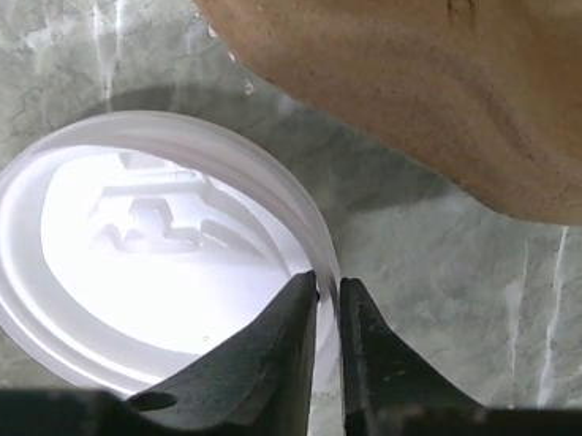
<question>Which has more distance from the camera: point x=461, y=264 or point x=492, y=86?</question>
<answer>point x=461, y=264</answer>
<question>Which has more distance from the camera: the white sip lid at x=133, y=244 or point x=429, y=149?</question>
<answer>the white sip lid at x=133, y=244</answer>
<question>Which has more distance from the camera: point x=479, y=0 or point x=356, y=274?</question>
<answer>point x=356, y=274</answer>
<question>Camera distance of point x=71, y=250 in inches?</question>
<answer>6.8 inches</answer>
